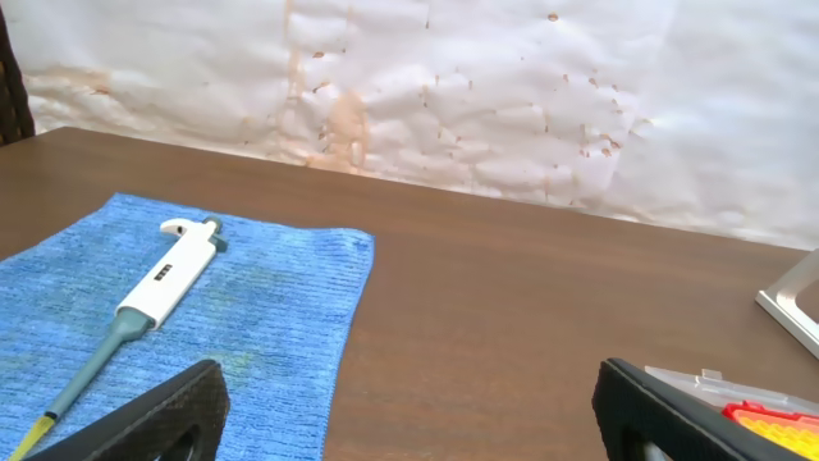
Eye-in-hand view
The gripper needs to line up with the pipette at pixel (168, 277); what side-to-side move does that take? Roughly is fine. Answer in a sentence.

The lateral shift required before the jaws line up with the pipette at pixel (168, 277) is 0.20 meters to the left.

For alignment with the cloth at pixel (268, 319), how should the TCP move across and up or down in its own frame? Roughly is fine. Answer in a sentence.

The alignment correction needed for the cloth at pixel (268, 319) in the end effector's frame is 0.12 meters to the left and 0.14 meters down.

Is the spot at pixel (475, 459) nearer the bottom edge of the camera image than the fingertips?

Yes.

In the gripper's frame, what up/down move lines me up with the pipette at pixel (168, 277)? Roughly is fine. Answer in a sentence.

The gripper's vertical error to the pipette at pixel (168, 277), expressed in its own frame, is 0.11 meters down.

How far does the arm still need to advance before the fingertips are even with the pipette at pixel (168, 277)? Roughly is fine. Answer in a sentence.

Along the tool axis, the pipette at pixel (168, 277) sits beyond the tool tip by 0.20 meters.

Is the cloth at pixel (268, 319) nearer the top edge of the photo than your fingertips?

Yes.

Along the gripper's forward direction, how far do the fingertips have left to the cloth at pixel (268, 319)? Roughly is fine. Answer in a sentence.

Measured along the approach axis, the fingertips are short of the cloth at pixel (268, 319) by 0.19 meters.

